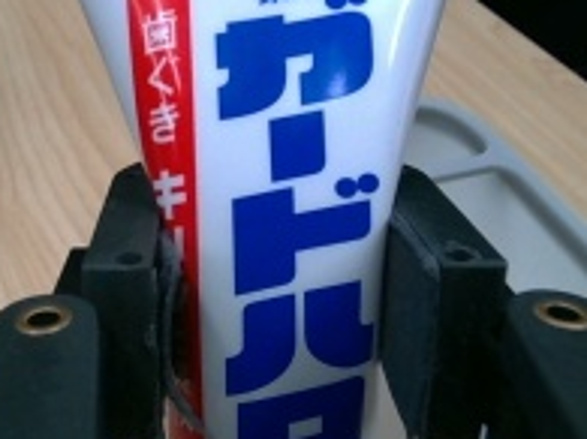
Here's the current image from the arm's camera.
**What depth does the camera see point column 130, row 181 at?
Options: 16.5 centimetres | 8.9 centimetres**
8.9 centimetres

**depth of the toothpaste tube @ column 284, row 145
Options: 11.7 centimetres | 7.7 centimetres**
7.7 centimetres

**How far does point column 118, row 202 lie from the point of view of this shot?
Options: 4.1 centimetres | 8.3 centimetres | 2.0 centimetres | 16.9 centimetres**
8.3 centimetres

**What's the depth of point column 344, row 37 in this frame?
Options: 7.4 centimetres | 2.9 centimetres | 4.6 centimetres | 1.8 centimetres**
7.4 centimetres

**Need the farther of point column 182, row 211 and point column 82, row 169 from the camera.
Options: point column 182, row 211 | point column 82, row 169**
point column 82, row 169

**depth from camera for point column 308, row 172
Options: 7.9 centimetres | 12.2 centimetres**
7.9 centimetres

**Distance of point column 176, row 254 from the lens?
Options: 8.0 centimetres | 13.5 centimetres**
8.0 centimetres

**How far off is the toothpaste tube @ column 284, row 145 from point column 344, row 37 in cm?**
1.4 centimetres

